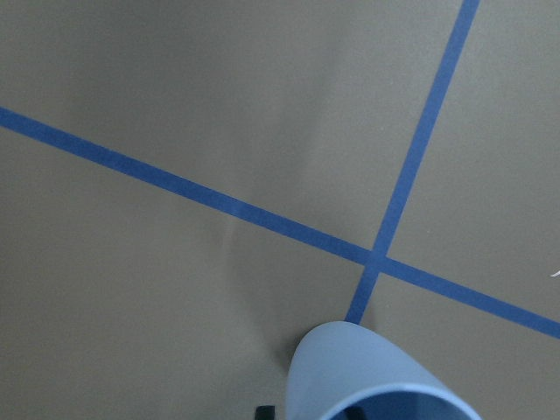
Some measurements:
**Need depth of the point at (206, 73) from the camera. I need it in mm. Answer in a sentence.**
The depth is 233 mm.

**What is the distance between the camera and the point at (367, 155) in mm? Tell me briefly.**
Close to 245 mm.

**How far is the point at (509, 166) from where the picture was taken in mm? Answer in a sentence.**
It's roughly 254 mm from the lens.

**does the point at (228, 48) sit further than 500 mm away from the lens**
No

